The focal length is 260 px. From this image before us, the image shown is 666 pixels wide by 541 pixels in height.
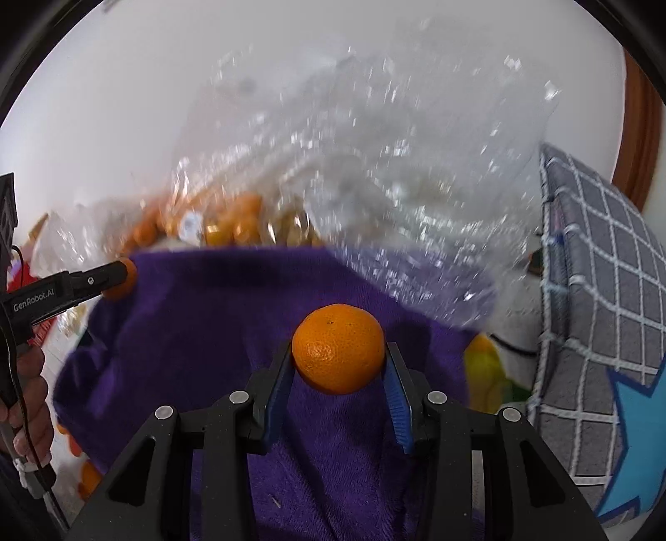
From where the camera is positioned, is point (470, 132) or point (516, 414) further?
point (470, 132)

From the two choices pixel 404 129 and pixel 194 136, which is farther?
pixel 194 136

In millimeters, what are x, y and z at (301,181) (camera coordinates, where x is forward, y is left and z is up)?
(225, 34, 95)

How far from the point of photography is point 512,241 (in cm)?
13.8

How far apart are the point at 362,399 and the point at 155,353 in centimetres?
17.8

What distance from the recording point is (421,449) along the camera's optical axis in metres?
0.062

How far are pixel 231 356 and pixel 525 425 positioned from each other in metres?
0.179

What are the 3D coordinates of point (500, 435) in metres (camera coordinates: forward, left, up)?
(0.056, -0.049, -0.046)

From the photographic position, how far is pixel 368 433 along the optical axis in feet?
0.413

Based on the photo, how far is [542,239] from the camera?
0.159m

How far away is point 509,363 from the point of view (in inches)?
5.64

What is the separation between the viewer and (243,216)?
0.259 metres

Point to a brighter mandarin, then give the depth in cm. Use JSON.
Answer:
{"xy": [338, 360], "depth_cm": 10.0}

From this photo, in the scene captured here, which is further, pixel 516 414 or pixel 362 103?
pixel 362 103

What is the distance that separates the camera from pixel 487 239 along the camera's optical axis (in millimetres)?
148

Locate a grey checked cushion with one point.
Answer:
(600, 300)

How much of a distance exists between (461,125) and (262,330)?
0.195m

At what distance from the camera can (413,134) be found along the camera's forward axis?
15.6cm

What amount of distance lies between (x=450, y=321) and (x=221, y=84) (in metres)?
0.316
